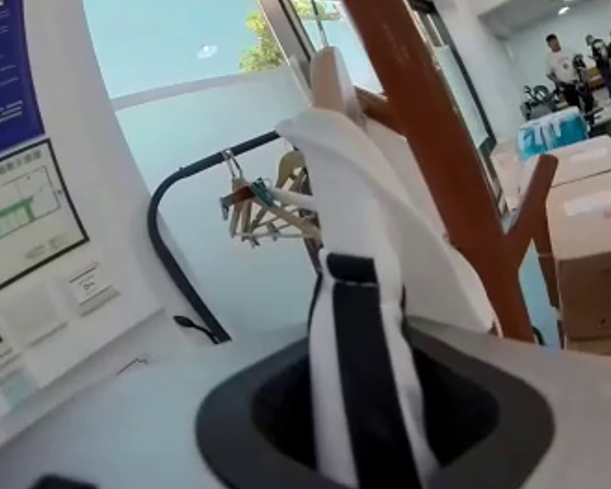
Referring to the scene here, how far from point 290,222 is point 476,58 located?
11.812 ft

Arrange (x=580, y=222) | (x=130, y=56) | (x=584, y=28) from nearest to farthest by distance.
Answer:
(x=580, y=222)
(x=130, y=56)
(x=584, y=28)

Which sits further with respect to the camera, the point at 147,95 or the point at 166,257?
the point at 147,95

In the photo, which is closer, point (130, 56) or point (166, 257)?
point (166, 257)

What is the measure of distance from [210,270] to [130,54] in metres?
0.821

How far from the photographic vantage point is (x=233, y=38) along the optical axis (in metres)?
1.053

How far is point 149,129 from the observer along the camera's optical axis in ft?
2.831

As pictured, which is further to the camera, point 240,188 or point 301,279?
point 301,279

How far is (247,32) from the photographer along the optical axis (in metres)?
1.098

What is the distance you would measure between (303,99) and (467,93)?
2.616m

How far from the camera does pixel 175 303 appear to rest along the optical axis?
0.573 meters

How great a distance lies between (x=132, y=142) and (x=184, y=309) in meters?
0.603

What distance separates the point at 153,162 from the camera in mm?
868

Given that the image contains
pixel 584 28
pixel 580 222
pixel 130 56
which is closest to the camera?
pixel 580 222

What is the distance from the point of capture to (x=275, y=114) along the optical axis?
1.147 meters

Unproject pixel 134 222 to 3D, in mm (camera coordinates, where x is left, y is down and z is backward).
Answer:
(340, -32, -538)

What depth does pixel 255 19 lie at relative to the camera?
3.678ft

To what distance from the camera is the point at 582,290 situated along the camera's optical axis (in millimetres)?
420

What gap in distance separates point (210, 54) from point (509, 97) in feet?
12.751

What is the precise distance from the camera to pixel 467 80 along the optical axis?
2.705 m

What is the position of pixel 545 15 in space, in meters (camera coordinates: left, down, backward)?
(-3.897, -3.665, -2.550)

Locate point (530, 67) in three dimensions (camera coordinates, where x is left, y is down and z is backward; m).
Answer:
(-3.649, -2.788, -3.045)

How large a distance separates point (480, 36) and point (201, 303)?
13.773 ft
